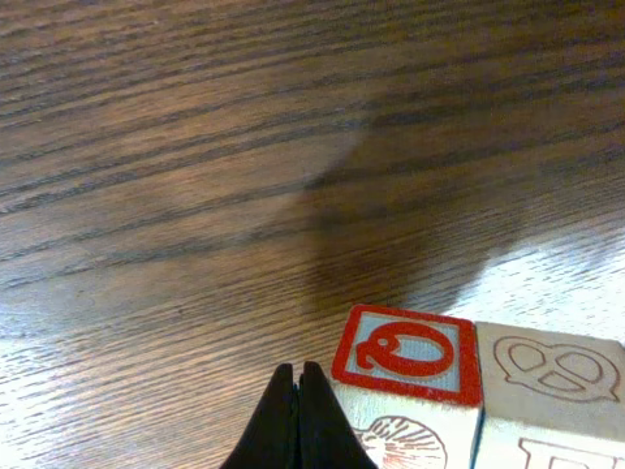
How far is the point at (393, 110) from me, looking through this camera? I need it in centimeters. Reply in plain English. -> Somewhere near 9 cm.
Tell me the distance from the viewpoint to the point at (608, 219). I need it in centimeters. Reply in plain English. -> It's roughly 12 cm from the lens.
Find the real distance, not the image one, between the point at (603, 56) and the point at (360, 115). I need it in centimeters. Reply in plain English. -> That's roughly 6 cm.
The point at (508, 99): less than 6.1 cm from camera? -> No.
In this picture, how far from the camera is the point at (47, 194)? I need it in centimeters. Reply in plain English. -> I'd estimate 8 cm.
In this image, is the point at (360, 115) over 5 cm away from the camera? -> Yes.
From the camera, how far is the point at (600, 50)? I need it in centimeters. Reply in plain English. -> Somewhere near 10 cm.
From where this photo was taken, how far away is the point at (603, 56)? I need it in centimeters. Reply in plain English. -> Its depth is about 10 cm.
